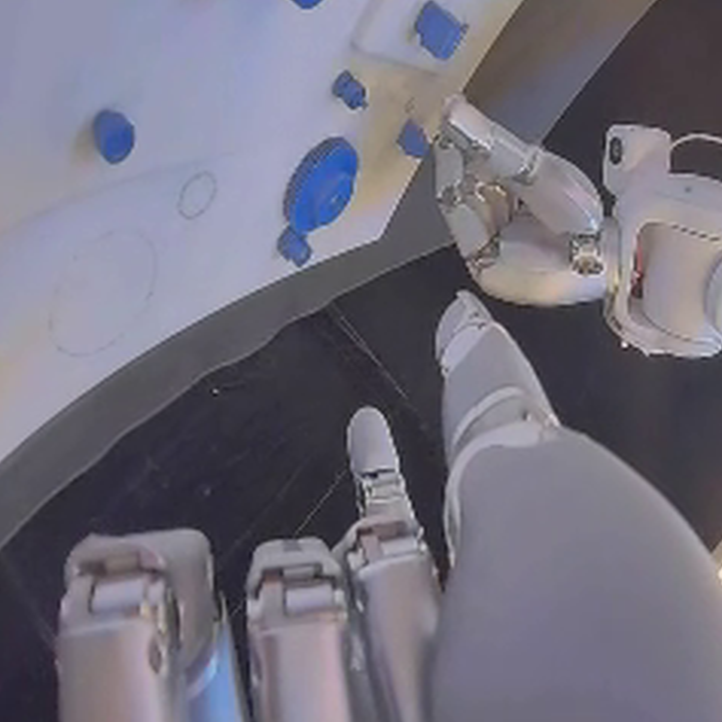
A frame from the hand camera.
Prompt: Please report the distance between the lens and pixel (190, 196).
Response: Roughly 21.8 cm.

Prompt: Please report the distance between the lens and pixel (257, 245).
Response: Roughly 29.9 cm.

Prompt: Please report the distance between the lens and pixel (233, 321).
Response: Roughly 33.9 cm.

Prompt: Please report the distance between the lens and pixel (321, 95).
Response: Roughly 24.5 cm.

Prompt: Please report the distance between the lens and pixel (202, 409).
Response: Roughly 84.1 cm.

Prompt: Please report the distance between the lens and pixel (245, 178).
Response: Roughly 24.4 cm.

